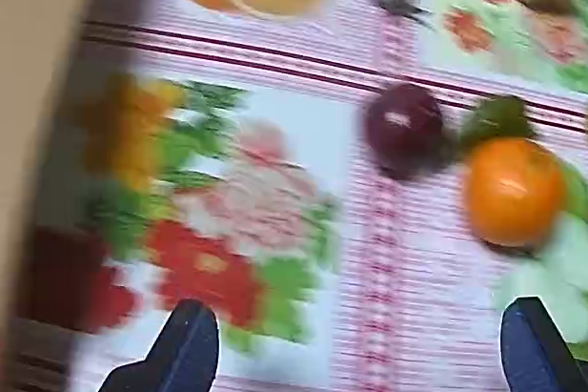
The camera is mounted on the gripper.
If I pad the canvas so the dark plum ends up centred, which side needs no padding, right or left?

Left.

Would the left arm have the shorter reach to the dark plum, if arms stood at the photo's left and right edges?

No.

